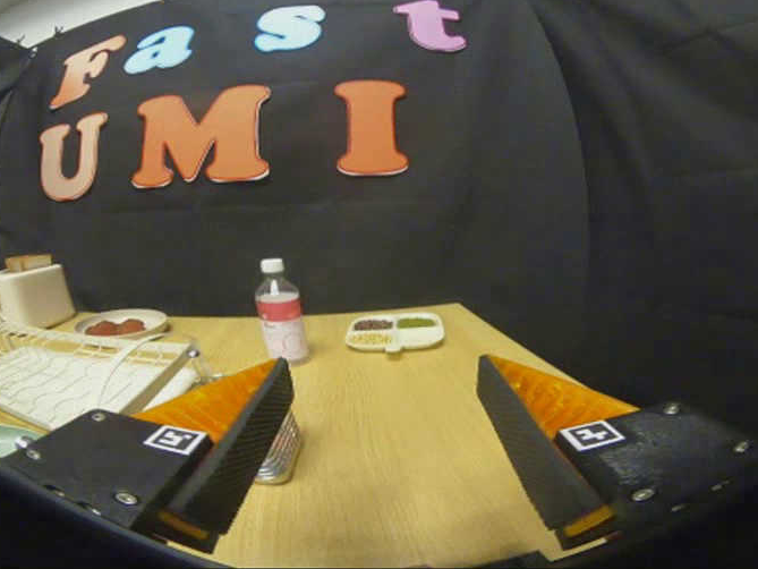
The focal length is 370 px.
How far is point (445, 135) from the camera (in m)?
0.786
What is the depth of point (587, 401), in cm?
9.1
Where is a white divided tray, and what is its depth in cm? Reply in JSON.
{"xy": [381, 339], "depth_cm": 54.8}
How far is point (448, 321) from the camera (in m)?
0.673
